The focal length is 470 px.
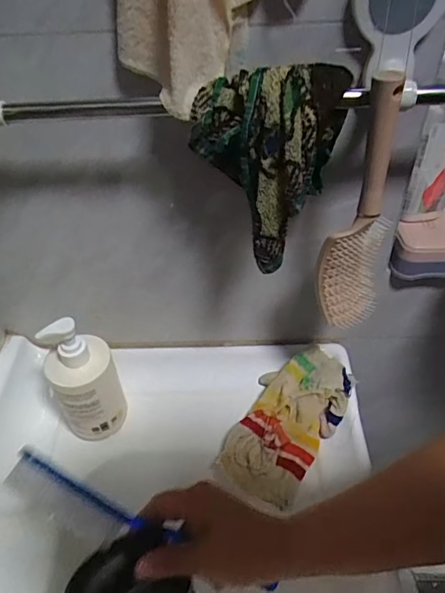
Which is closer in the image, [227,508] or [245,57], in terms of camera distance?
[227,508]

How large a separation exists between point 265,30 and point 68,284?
38.3 centimetres

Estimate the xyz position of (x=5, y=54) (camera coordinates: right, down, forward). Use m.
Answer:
(-0.196, -0.219, 0.423)

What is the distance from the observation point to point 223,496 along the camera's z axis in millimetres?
373

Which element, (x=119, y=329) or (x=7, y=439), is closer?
(x=7, y=439)

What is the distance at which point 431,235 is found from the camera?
22.28 inches

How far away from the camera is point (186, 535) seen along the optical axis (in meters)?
0.366

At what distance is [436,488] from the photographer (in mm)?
336

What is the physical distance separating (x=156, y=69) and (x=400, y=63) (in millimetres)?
213

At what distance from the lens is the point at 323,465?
1.845ft

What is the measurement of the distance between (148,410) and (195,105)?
0.427 meters

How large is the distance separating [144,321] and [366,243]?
0.333 metres

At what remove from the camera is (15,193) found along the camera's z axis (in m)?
0.515

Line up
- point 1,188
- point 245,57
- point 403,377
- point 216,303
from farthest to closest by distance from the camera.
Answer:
point 403,377
point 216,303
point 1,188
point 245,57

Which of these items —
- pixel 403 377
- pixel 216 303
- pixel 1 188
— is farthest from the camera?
pixel 403 377

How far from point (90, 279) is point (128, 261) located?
0.201ft

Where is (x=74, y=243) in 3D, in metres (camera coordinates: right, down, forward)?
(-0.180, -0.064, 0.570)

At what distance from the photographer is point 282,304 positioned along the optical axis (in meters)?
0.634

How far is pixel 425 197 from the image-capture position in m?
0.546

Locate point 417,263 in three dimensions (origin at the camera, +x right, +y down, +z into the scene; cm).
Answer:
(23.5, -3.9, 56.3)

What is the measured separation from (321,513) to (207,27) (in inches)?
15.05

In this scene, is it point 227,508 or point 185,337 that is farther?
point 185,337

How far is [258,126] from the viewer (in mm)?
367
